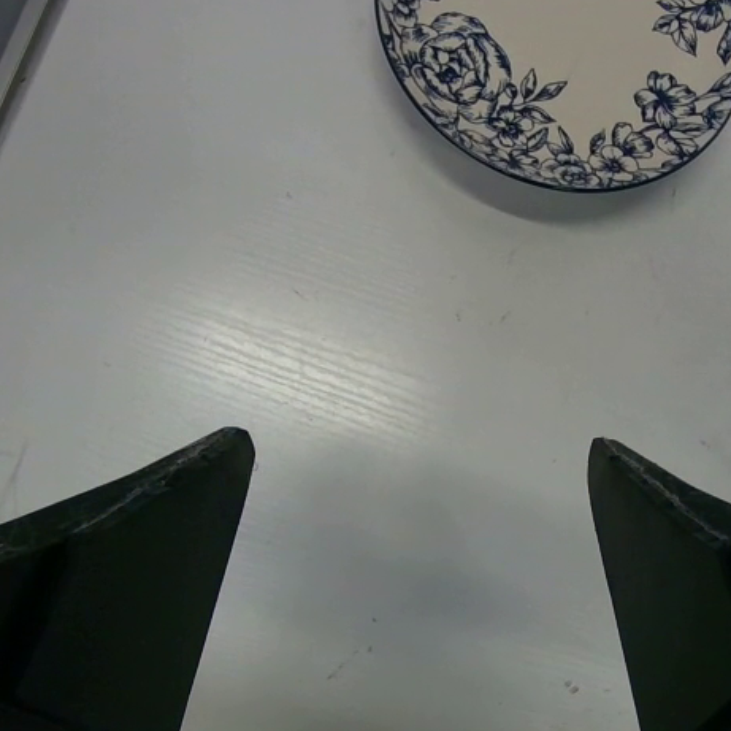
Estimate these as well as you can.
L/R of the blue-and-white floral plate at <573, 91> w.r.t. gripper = right
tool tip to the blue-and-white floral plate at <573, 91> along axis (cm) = 27.0
